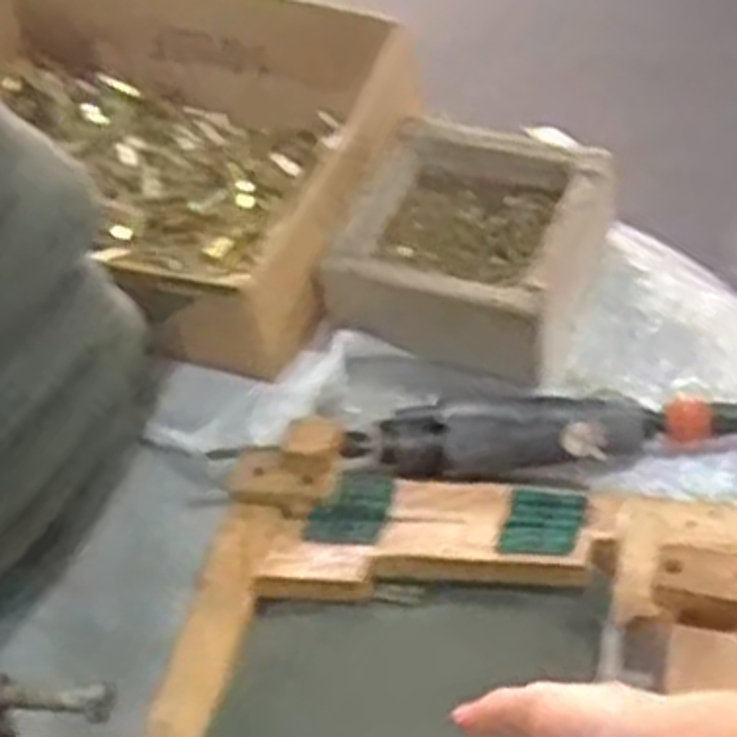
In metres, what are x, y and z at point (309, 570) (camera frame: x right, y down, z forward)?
(-0.034, 0.117, 0.792)

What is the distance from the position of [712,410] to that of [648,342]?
86 mm

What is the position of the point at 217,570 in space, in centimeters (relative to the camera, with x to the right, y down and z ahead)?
(-8.8, 11.8, 80.2)

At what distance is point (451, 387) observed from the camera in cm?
95.1

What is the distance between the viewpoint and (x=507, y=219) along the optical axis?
1009 mm

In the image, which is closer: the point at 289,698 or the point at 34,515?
the point at 289,698

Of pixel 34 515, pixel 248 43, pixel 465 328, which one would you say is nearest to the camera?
pixel 34 515

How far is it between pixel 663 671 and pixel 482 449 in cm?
19.6

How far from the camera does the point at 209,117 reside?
1137mm

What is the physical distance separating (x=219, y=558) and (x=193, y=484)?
12.3 cm

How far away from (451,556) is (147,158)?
48.9 cm

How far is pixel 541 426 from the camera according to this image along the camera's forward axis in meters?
0.869

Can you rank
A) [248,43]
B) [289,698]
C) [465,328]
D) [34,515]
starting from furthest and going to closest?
[248,43], [465,328], [34,515], [289,698]

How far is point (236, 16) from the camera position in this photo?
1.107m

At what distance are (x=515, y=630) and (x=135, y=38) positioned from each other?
26.06 inches

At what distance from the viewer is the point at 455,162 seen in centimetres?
100.9

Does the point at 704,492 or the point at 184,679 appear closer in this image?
the point at 184,679

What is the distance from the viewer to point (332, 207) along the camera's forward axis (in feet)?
3.153

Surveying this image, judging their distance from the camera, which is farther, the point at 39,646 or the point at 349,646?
the point at 39,646

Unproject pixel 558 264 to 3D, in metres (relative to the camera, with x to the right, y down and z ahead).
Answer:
(0.132, -0.073, 0.942)

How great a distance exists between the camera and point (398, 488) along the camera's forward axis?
32.43 inches

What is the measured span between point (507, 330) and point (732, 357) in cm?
16.3
